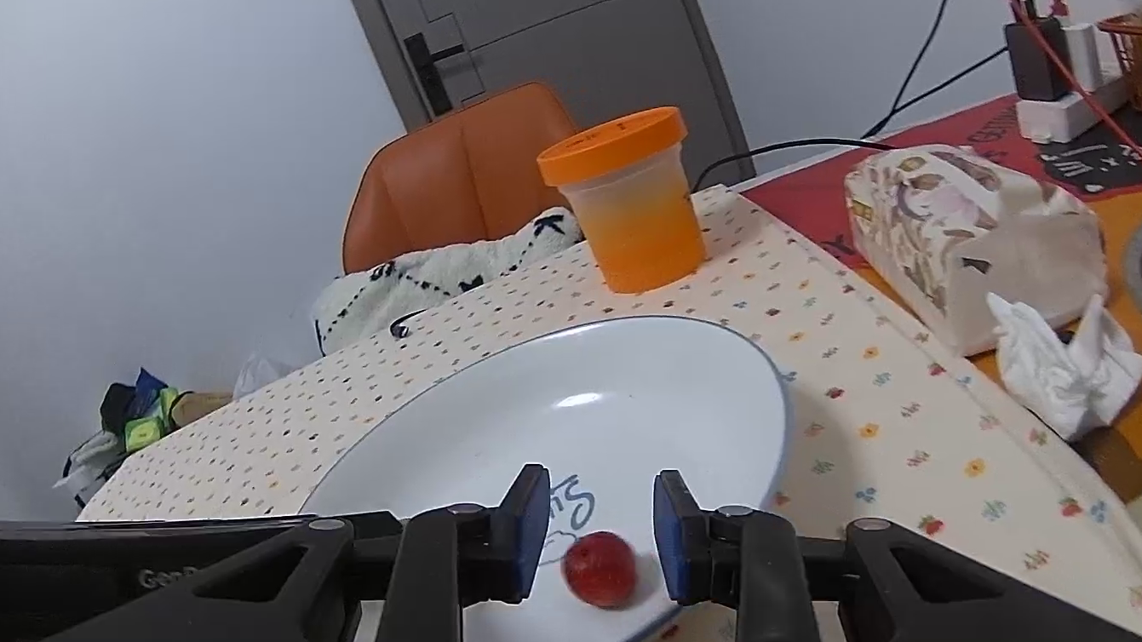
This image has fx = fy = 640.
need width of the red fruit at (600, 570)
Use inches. 1.0 in.
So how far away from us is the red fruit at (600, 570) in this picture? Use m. 0.187 m.
